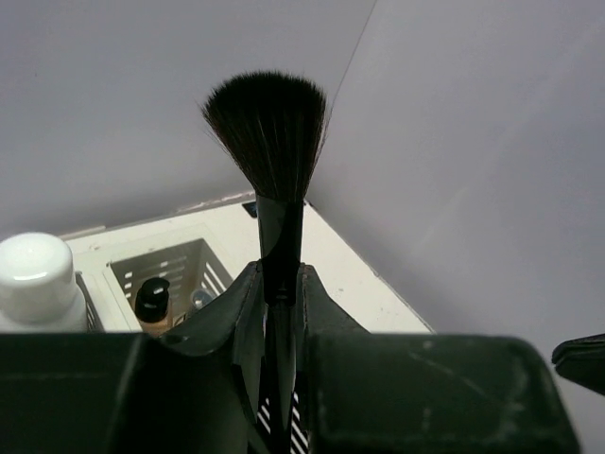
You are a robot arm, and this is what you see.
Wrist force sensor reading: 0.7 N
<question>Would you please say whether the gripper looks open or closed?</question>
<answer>Closed around the brush handle</answer>
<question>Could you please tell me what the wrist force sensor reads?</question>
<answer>The wrist force sensor reads 0.7 N.</answer>
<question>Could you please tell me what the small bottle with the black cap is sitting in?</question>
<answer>A white slotted basket</answer>
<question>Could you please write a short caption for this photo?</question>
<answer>Robot gripper holding a makeup brush</answer>
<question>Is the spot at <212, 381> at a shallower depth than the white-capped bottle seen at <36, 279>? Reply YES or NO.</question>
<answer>YES.</answer>
